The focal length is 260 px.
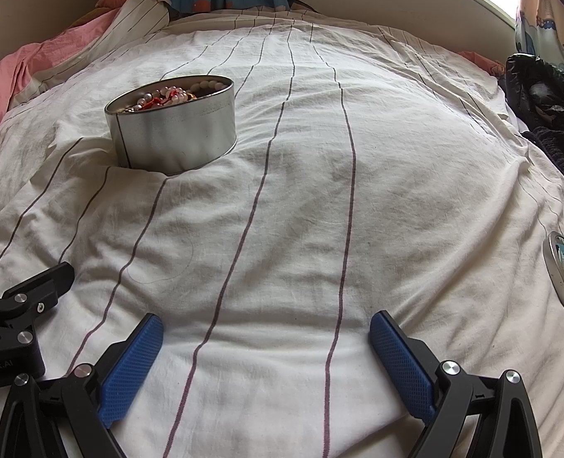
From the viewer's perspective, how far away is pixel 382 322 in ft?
0.310

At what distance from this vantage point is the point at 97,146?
15.5 centimetres

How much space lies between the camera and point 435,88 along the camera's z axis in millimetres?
410

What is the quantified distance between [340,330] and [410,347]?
3.4 cm

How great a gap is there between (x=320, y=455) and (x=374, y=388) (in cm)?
3.4

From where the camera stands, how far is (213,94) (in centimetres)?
13.9

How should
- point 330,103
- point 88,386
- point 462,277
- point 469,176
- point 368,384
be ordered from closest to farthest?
point 88,386
point 368,384
point 462,277
point 469,176
point 330,103

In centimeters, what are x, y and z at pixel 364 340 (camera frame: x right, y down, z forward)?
(3.6, 4.8, 9.9)

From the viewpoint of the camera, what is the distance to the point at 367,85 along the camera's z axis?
262 millimetres

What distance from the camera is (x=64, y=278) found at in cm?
10.0

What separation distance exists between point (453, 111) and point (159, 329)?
529 millimetres

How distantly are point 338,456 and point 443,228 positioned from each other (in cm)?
13.1

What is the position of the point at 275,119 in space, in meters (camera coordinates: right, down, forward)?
(-0.005, -0.091, 0.198)

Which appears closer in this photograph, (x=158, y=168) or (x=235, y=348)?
(x=235, y=348)

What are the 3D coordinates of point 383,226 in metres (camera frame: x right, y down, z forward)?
(0.055, -0.002, 0.131)

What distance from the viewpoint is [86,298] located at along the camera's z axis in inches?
3.95

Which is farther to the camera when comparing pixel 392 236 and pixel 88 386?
pixel 392 236

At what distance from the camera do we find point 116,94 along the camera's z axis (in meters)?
0.221

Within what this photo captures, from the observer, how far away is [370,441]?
0.063 metres

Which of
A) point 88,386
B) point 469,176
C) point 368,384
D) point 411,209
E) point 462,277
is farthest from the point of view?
point 469,176

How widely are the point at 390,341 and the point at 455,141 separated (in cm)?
21.3

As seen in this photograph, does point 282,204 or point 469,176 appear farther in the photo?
point 469,176

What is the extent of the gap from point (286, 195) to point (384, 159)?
0.239ft
